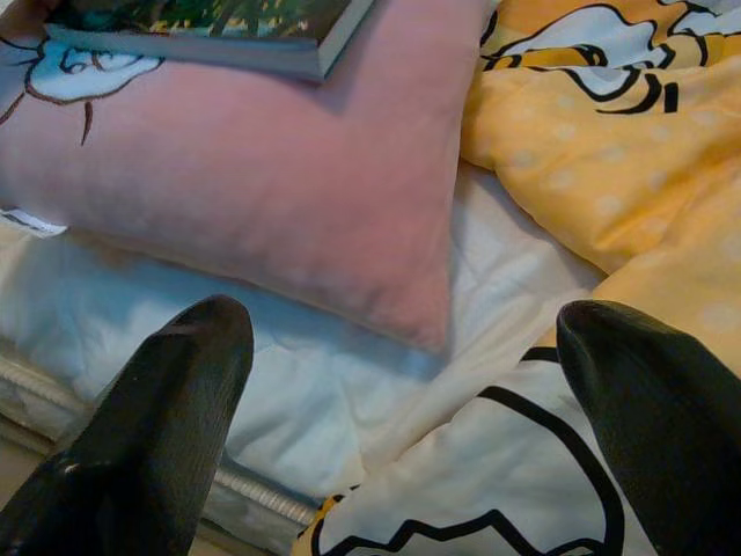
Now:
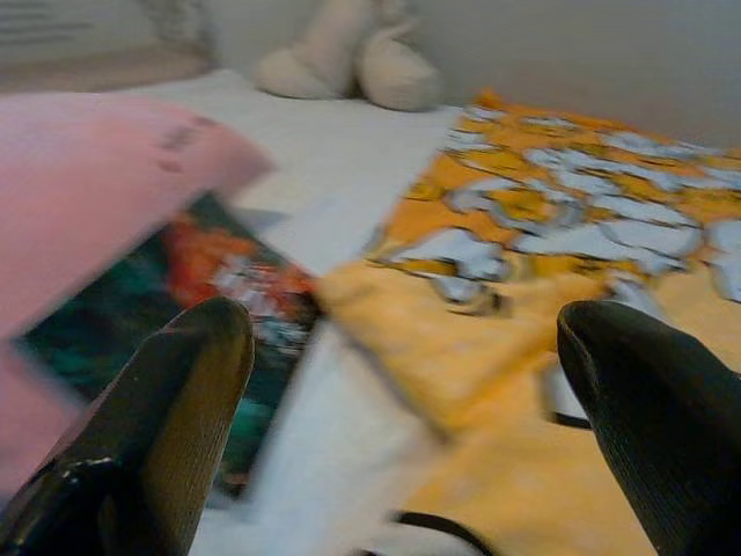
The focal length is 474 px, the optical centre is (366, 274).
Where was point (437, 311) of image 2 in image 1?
[577, 110]
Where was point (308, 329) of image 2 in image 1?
hidden
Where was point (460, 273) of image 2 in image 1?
[607, 63]
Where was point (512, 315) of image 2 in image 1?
[686, 108]
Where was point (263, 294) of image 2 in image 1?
hidden
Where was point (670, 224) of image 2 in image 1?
out of view
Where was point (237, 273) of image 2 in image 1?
hidden
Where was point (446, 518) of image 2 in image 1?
hidden
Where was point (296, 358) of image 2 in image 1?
hidden
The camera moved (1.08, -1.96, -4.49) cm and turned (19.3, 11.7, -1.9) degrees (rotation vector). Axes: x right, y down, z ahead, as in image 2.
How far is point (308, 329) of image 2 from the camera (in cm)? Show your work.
Match in image 1: hidden, so can't triangulate
Estimated depth: about 36.3 cm
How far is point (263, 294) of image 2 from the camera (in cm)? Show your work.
Match in image 1: hidden, so can't triangulate
Estimated depth: about 35.6 cm
